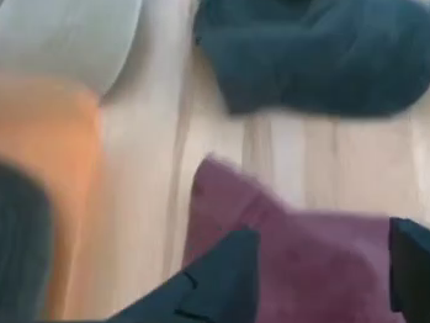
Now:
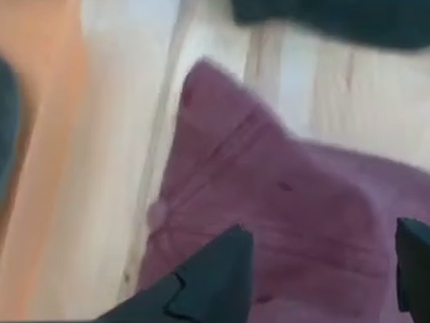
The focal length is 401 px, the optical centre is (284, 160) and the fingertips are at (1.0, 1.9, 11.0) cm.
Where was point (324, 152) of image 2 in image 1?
[322, 220]
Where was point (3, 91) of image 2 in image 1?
[37, 208]
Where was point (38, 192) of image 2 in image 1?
[74, 295]
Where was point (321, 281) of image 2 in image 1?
out of view
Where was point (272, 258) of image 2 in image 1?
[286, 321]
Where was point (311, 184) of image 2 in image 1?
[312, 250]
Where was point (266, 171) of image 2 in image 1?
[274, 246]
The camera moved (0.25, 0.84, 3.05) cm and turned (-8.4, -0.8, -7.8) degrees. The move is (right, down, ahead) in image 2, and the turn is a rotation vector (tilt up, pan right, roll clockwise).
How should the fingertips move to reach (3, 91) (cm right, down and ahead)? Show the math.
In image 1: (37, 208)
Lens distortion: small
Corrected for the turn = (37, 208) rotated by (8.4, 0.8, 7.8) degrees = (45, 116)
Shift in x = 45 − 3 = 42 px
Pixels from centre = 45 − 284 = -239 px
Depth = (focal length × move right − pixels from centre × move ahead) ÷ shift = (401 × 0.25 − (-239) × 3.05) ÷ 42 = (100.25 − (-728.95)) ÷ 42 = 829.2 ÷ 42 = 19.7 cm
Right of the camera ≈ -14.0 cm
Down from the camera ≈ -3.4 cm
Offset = (right, down, depth) − fingertips = (-14.0, -3.4, 19.7) − (1.0, 1.9, 11.0) = (-15.0, -5.3, 8.7) cm
Between the fingers? no
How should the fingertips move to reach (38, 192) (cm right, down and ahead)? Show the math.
In image 1: (74, 295)
Lens distortion: small
Corrected for the turn = (74, 295) rotated by (8.4, 0.8, 7.8) degrees = (76, 204)
Shift in x = 76 − 38 = 38 px
Pixels from centre = 76 − 284 = -208 px
Depth = (focal length × move right − pixels from centre × move ahead) ÷ shift = (401 × 0.25 − (-208) × 3.05) ÷ 38 = (100.25 − (-634.4)) ÷ 38 = 734.65 ÷ 38 = 19.3 cm
Right of the camera ≈ -12.0 cm
Down from the camera ≈ 1.6 cm
Offset = (right, down, depth) − fingertips = (-12.0, 1.6, 19.3) − (1.0, 1.9, 11.0) = (-13.0, -0.3, 8.3) cm
Between the fingers? no
